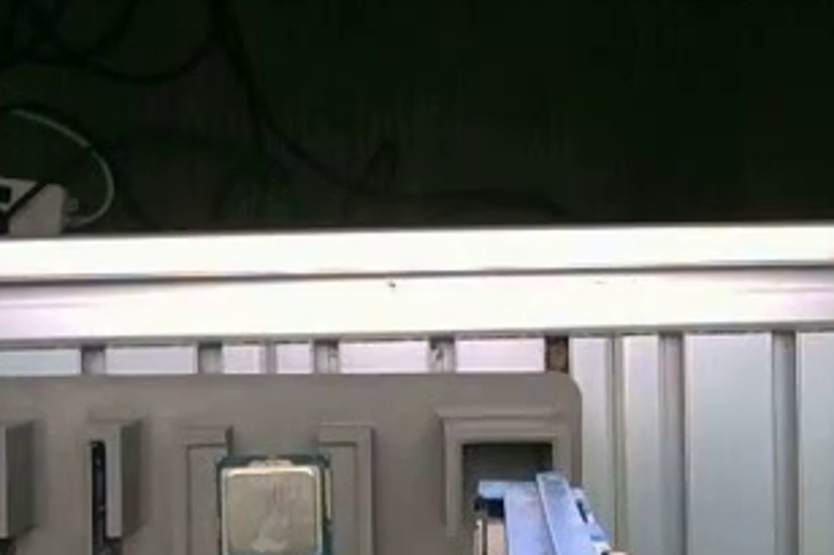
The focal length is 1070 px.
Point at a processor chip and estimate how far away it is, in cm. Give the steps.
Pixel: (274, 513)
Edges: (220, 511), (326, 511)
Size in pixels = 326 - 220 = 106 px
True size: about 3.5 cm
Distance = focal length * true size / size in pixels = 1070 * 3.5 / 106 = 35.3 cm
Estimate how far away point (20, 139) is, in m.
1.197
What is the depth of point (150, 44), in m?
1.200
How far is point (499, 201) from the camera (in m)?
1.218
